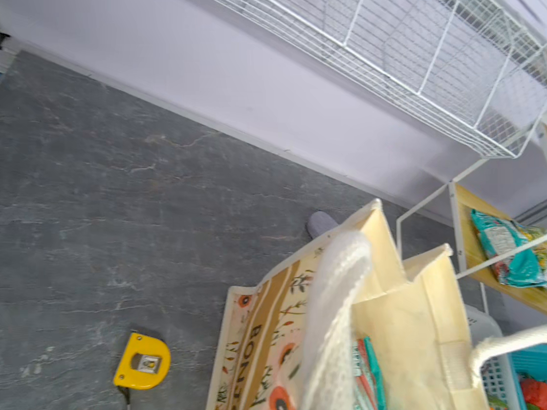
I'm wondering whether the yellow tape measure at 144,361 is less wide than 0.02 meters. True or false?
False.
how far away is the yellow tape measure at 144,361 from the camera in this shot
0.396 meters.
